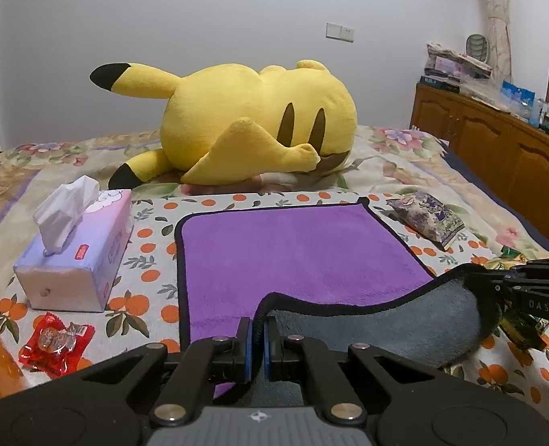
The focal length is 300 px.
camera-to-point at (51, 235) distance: 20.6 centimetres.
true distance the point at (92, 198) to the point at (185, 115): 24.2 centimetres.
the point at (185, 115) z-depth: 47.5 centimetres.
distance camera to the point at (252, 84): 51.8 centimetres.
